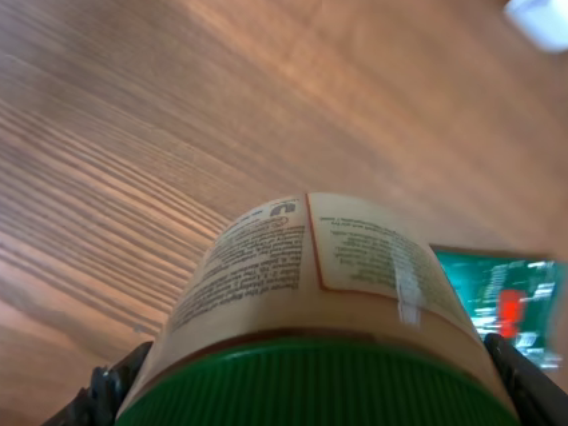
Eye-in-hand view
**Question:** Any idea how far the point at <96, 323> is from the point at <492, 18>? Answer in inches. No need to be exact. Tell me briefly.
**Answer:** The estimated distance from the point at <492, 18> to the point at <96, 323> is 18 inches.

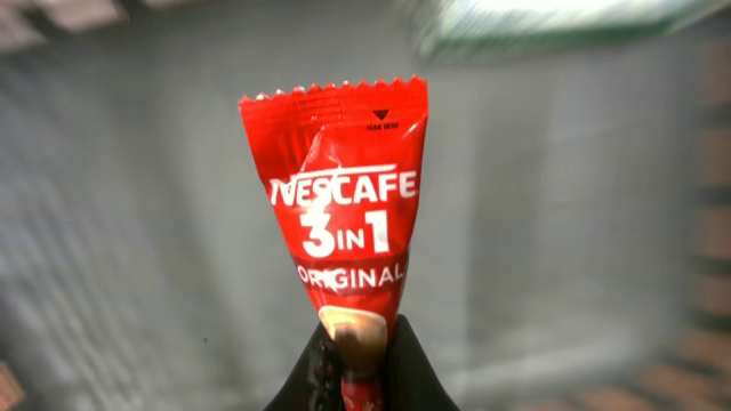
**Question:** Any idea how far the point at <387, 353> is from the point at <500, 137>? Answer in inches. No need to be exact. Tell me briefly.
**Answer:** The estimated distance from the point at <500, 137> to the point at <387, 353> is 4 inches.

